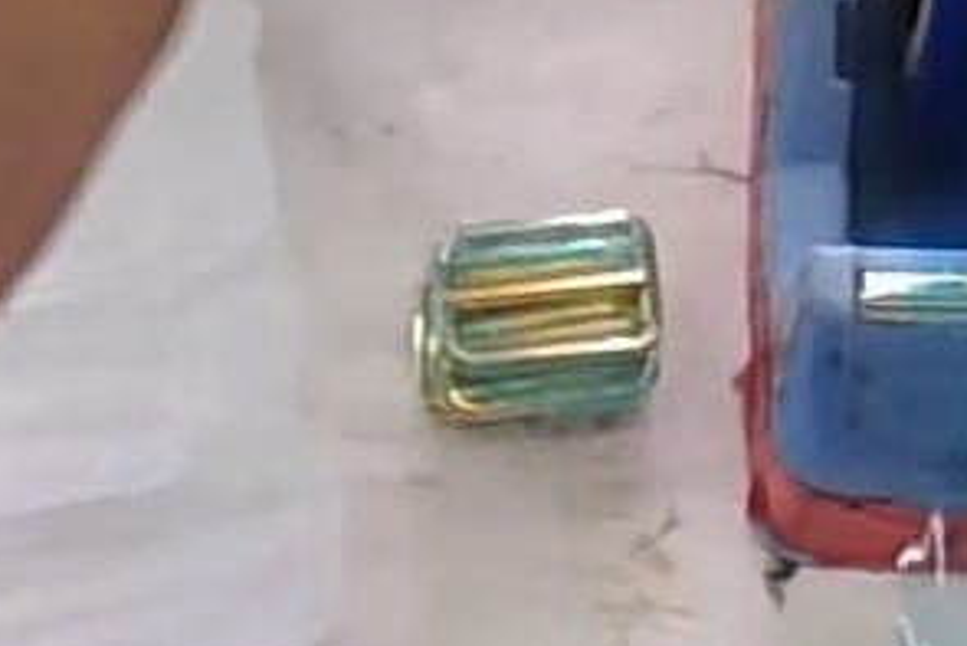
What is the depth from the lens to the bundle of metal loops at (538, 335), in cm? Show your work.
Edge pixels: (414, 321), (663, 321)
Actual span parallel to the image plane ≈ 5.1 cm
Span in the image = 663 - 414 = 249 px
Focal length ≈ 1900 px
Depth = focal length * actual span / span in the image = 1900 * 5.1 / 249 = 38.9 cm
